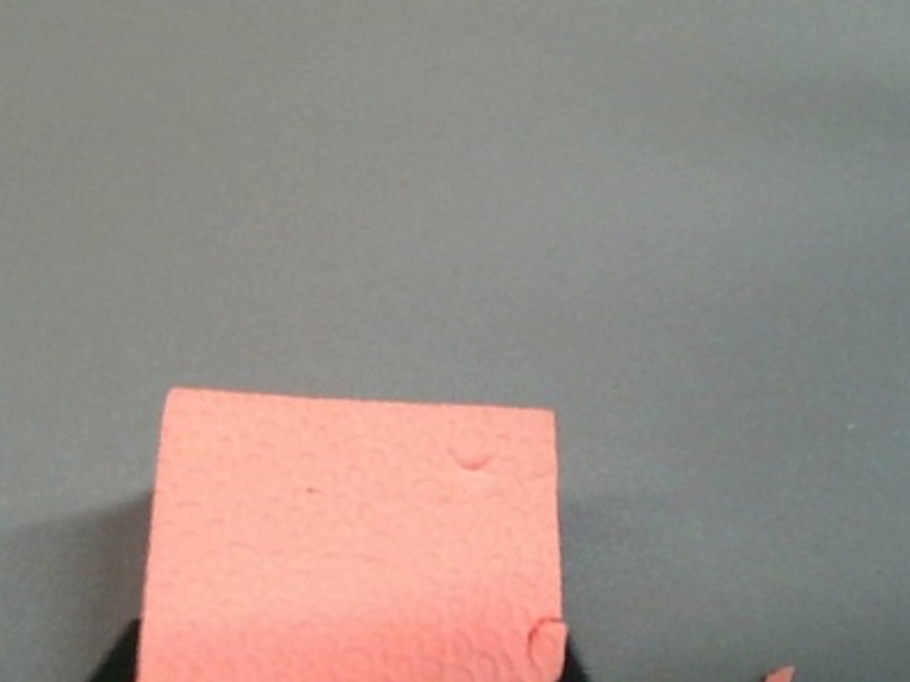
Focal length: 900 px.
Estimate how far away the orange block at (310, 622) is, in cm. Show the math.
True size ≈ 5.9 cm
Endpoints: (144, 613), (565, 637)
Size in the image = √((565 − 144)² + (637 − 613)²) = 422 px
Depth = focal length × true size / size in the image = 900 × 5.9 / 422 = 12.6 cm
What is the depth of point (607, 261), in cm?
22.3
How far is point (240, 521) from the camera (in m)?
0.122
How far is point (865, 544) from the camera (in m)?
0.214
